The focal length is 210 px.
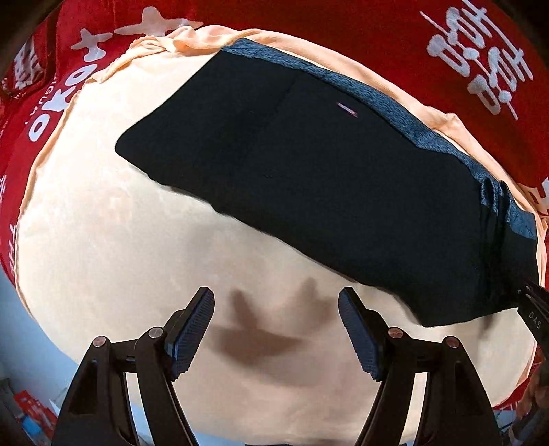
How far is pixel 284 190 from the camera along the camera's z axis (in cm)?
15.0

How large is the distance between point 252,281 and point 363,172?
0.12m

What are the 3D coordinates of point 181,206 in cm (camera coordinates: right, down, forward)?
(-7.3, -1.9, 15.2)

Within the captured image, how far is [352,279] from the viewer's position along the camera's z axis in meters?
0.15

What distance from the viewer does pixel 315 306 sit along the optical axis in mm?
147

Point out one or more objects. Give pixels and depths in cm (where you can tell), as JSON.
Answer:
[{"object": "black pants", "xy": [292, 178], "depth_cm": 15.2}, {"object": "red blanket", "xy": [377, 45]}, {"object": "peach cloth", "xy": [103, 240], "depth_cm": 14.7}, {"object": "speckled blue-grey band", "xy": [395, 103]}]

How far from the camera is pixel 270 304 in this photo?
0.468 feet

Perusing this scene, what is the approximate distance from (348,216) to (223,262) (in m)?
0.10

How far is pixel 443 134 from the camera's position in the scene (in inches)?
7.45

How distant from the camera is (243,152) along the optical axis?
15.2 centimetres

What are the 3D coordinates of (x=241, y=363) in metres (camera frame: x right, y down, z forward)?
(-0.026, 0.098, 0.134)

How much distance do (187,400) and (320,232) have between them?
0.18 meters

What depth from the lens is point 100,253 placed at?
0.478 ft

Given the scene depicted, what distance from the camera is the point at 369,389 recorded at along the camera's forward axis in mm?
143

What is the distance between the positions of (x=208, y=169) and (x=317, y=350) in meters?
0.16
